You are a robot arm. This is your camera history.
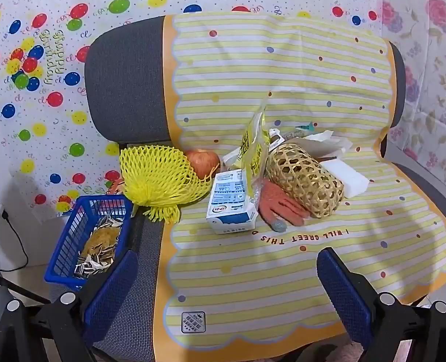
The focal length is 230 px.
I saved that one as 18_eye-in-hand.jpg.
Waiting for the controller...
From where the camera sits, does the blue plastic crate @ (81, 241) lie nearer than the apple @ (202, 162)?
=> Yes
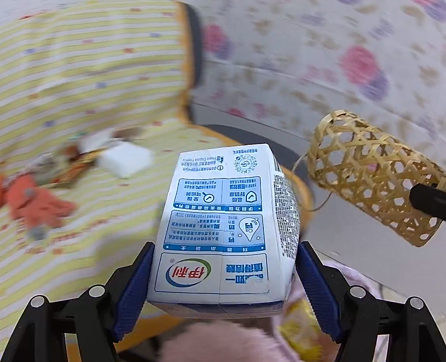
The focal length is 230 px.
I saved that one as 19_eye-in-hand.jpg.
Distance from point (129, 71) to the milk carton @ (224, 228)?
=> 18 inches
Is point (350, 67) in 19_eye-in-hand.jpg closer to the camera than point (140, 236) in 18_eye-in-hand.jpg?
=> No
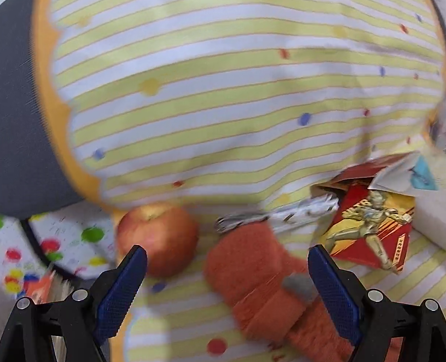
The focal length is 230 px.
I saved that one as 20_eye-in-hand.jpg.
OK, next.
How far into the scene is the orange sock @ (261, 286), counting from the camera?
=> 6 inches
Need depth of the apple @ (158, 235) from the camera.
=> 7 inches
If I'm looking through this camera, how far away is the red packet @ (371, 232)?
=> 7 inches
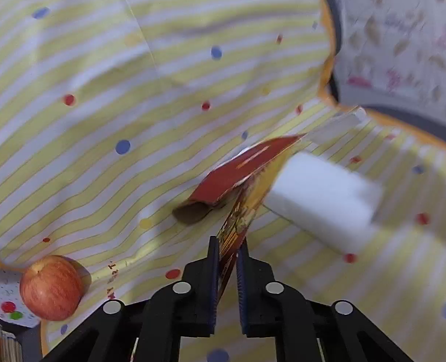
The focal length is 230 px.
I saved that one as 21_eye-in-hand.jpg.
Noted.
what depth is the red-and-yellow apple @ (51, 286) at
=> 6 inches
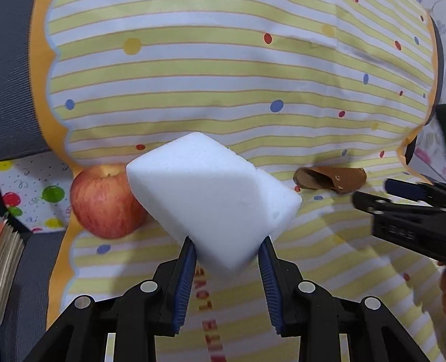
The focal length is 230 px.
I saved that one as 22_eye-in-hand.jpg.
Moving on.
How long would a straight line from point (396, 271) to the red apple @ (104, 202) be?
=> 11 inches
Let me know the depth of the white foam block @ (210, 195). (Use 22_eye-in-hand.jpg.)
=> 4 inches
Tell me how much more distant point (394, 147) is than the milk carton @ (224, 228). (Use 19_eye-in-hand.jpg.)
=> 1 inch
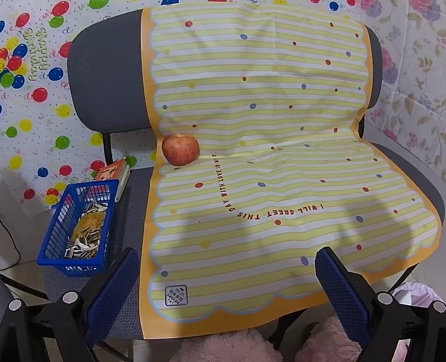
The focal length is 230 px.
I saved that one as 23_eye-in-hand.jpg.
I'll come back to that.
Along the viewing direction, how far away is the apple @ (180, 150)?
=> 18 inches
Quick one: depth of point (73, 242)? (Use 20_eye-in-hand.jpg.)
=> 15 inches
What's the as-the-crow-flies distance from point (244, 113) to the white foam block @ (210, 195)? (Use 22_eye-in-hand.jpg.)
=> 5 inches
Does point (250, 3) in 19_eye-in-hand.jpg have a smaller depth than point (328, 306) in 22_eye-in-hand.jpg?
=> No
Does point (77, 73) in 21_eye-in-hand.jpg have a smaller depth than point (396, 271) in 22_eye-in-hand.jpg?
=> Yes
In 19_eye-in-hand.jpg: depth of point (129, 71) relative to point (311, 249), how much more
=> 13 inches
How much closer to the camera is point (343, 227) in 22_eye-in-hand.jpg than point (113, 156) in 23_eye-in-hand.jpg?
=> 17 inches
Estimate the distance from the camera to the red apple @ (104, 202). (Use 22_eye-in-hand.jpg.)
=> 7 inches
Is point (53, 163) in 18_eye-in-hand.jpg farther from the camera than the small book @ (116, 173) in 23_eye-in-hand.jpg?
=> Yes
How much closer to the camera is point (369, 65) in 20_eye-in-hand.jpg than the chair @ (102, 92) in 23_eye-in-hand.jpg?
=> 9 inches
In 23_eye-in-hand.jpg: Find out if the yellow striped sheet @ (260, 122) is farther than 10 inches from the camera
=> Yes
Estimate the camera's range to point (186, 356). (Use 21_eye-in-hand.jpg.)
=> 5 inches
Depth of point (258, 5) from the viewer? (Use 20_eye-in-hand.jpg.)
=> 5 inches
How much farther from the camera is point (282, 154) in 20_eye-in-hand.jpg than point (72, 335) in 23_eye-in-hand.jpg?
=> 7 inches
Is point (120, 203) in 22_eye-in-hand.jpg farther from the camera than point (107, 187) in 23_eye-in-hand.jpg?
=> No
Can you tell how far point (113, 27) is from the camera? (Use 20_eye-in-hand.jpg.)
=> 5 inches
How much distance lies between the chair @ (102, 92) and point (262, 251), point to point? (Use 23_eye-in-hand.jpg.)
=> 17 inches
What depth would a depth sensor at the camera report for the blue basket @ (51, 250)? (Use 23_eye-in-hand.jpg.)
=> 9 inches
